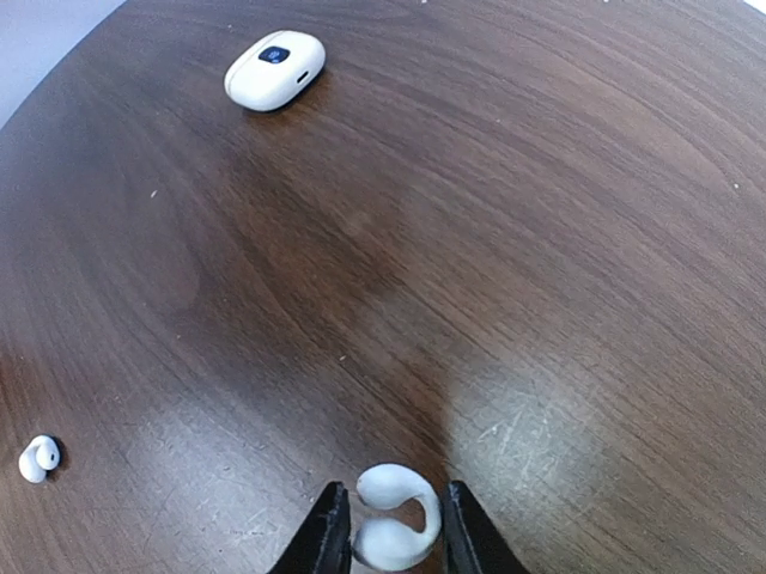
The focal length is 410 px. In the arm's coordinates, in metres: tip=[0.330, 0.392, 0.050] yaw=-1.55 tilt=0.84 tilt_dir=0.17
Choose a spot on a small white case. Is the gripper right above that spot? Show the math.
Small white case: at (280, 65)
Going straight down, the gripper lands at: (396, 500)
Error right in the picture ≈ -0.054 m
Error up in the picture ≈ 0.186 m
Picture right, in the arm's axes = (cos(yaw), sin(yaw)) = (cos(-1.55), sin(-1.55)) = (0.021, -1.000)
Picture up, in the arm's axes = (-sin(yaw), cos(yaw)) = (1.000, 0.021)
Move = error right · picture right + error up · picture up = -0.054 · (0.021, -1.000) + 0.186 · (1.000, 0.021) = (0.185, 0.058) m
New position = tip + move = (0.330, 0.392) + (0.185, 0.058) = (0.515, 0.450) m
Distance to move = √(0.185² + 0.058²) = 0.194 m
Lined up (within 0.02 m)? 0.194 ≥ 0.02, so no
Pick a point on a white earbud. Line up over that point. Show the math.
White earbud: at (387, 544)
Going straight down, the gripper lands at: (396, 500)
Error right in the picture ≈ -0.002 m
Error up in the picture ≈ -0.012 m
Picture right, in the arm's axes = (cos(yaw), sin(yaw)) = (cos(-1.55), sin(-1.55)) = (0.021, -1.000)
Picture up, in the arm's axes = (-sin(yaw), cos(yaw)) = (1.000, 0.021)
Move = error right · picture right + error up · picture up = -0.002 · (0.021, -1.000) + (-0.012) · (1.000, 0.021) = (-0.012, 0.002) m
New position = tip + move = (0.330, 0.392) + (-0.012, 0.002) = (0.318, 0.394) m
Distance to move = √((-0.012)² + 0.002²) = 0.012 m
Lined up to begin with (within 0.02 m)? 0.012 < 0.02, so yes
